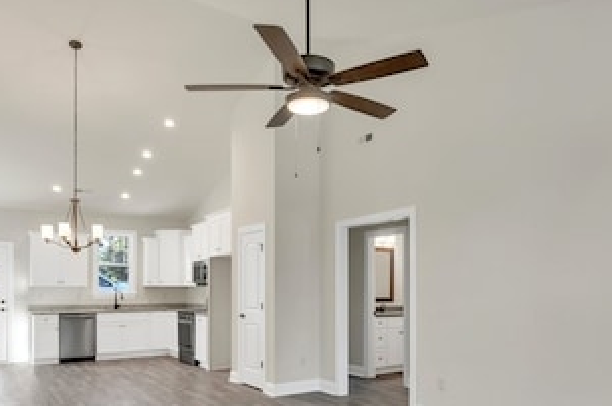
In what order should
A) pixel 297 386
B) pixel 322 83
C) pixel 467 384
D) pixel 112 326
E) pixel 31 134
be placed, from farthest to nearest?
pixel 112 326
pixel 31 134
pixel 297 386
pixel 467 384
pixel 322 83

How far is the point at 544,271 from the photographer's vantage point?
3877mm

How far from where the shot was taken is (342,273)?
19.5ft

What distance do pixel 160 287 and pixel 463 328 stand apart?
23.8ft

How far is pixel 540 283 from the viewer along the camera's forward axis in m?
3.89

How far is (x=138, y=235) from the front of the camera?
10278 millimetres

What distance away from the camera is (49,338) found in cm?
874

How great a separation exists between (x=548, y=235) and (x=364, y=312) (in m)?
3.48

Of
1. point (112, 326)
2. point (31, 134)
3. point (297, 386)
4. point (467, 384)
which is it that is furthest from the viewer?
point (112, 326)

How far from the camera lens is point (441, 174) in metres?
4.80

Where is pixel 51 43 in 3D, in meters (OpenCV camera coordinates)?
(-2.52, -1.51, 5.51)

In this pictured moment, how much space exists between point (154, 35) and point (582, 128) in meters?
4.04

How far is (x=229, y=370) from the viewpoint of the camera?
7.64m

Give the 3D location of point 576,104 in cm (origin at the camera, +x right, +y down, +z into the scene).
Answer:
(193, -66, 384)

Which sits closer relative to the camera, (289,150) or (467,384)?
(467,384)

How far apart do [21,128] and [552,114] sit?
6357 mm

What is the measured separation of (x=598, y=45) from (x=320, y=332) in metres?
3.98

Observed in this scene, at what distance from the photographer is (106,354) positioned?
9.01m

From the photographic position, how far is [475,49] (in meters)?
4.59

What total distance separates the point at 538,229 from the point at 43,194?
7945 mm

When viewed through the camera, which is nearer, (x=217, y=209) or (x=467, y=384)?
(x=467, y=384)

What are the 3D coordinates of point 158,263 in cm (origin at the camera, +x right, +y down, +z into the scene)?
(-286, 125, 1003)
